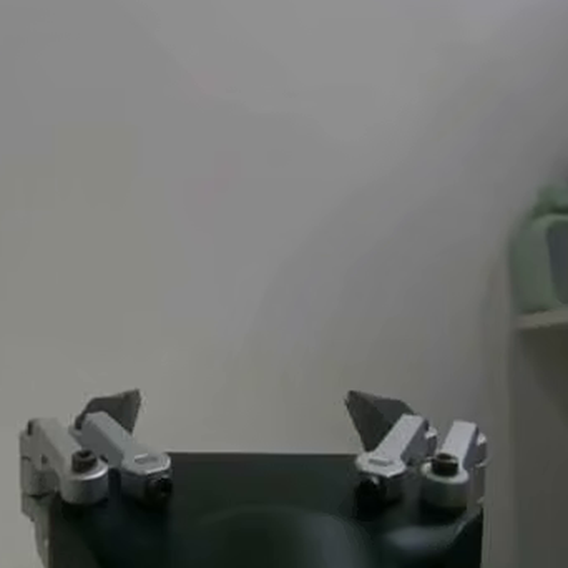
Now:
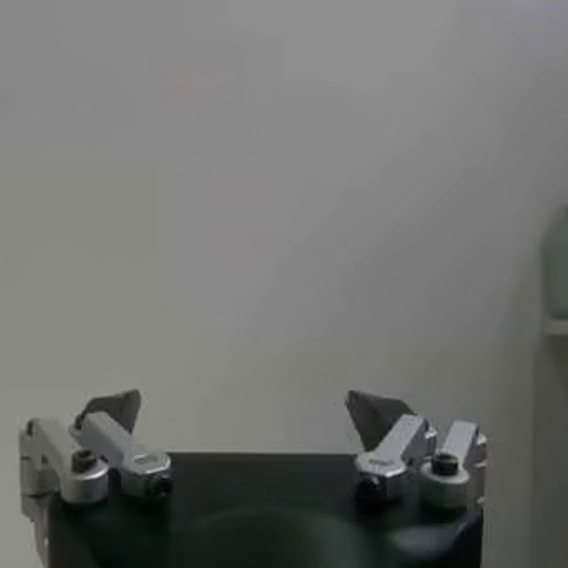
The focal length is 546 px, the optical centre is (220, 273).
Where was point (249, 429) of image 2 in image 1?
[244, 428]
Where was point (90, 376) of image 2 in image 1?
[93, 384]
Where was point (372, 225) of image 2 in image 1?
[348, 235]
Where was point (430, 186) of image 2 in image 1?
[399, 198]
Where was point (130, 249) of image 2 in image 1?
[126, 266]
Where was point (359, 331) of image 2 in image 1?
[341, 333]
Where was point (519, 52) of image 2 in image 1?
[472, 74]
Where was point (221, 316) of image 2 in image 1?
[212, 324]
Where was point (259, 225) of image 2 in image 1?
[244, 239]
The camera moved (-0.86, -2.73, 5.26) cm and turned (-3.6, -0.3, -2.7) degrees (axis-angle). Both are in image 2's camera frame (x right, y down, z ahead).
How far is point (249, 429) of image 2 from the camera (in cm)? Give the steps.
In image 1: (244, 428)
Lens distortion: small
Corrected for the turn = (244, 428) rotated by (3.6, 0.3, 2.7) degrees = (240, 393)
Shift in y = 393 − 429 = -36 px
Pixels from centre = 393 − 273 = 120 px
Depth = (focal length × move down − pixels from centre × move ahead) / shift = (546 × (-2.73) − 120 × 5.26) / (-36) = (-1490.58 − 631.2) / (-36) = -2121.78 / (-36) = 58.9 cm
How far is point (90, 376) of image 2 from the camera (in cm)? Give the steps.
In image 1: (93, 384)
Lens distortion: small
Corrected for the turn = (93, 384) rotated by (3.6, 0.3, 2.7) degrees = (93, 343)
Shift in y = 343 − 376 = -33 px
Pixels from centre = 343 − 273 = 70 px
Depth = (focal length × move down − pixels from centre × move ahead) / shift = (546 × (-2.73) − 70 × 5.26) / (-33) = (-1490.58 − 368.2) / (-33) = -1858.78 / (-33) = 56.3 cm
